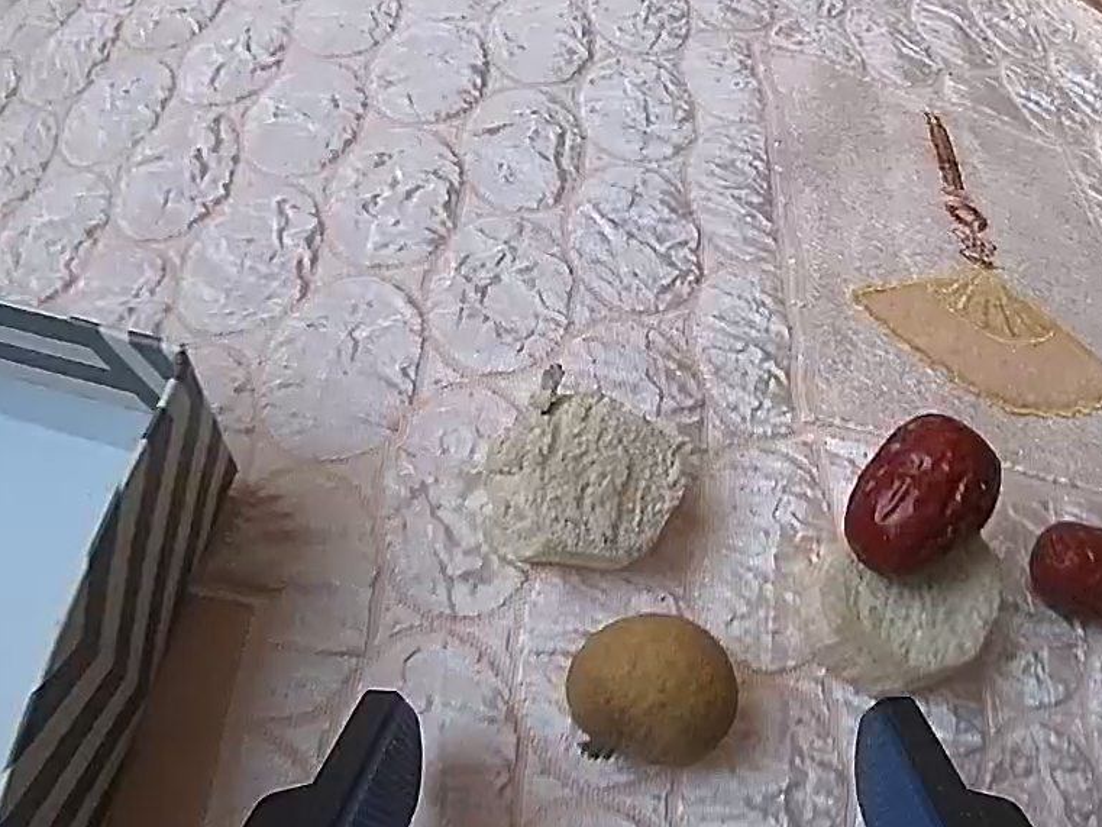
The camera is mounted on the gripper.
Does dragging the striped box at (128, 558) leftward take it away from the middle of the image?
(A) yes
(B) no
A
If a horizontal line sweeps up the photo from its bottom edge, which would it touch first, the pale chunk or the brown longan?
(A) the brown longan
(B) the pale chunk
A
